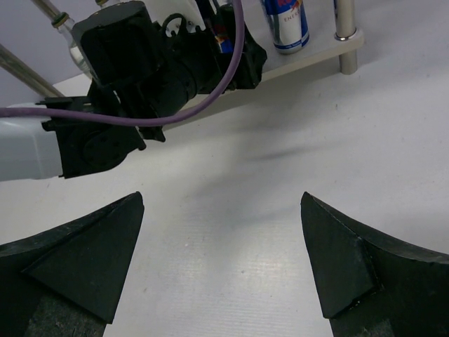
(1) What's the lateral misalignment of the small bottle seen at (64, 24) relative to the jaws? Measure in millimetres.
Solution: left 232 mm
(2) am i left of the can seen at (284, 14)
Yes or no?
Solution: yes
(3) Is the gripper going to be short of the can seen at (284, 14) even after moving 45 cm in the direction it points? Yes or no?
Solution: no
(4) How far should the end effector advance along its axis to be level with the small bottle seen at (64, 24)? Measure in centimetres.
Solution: ~31.9 cm
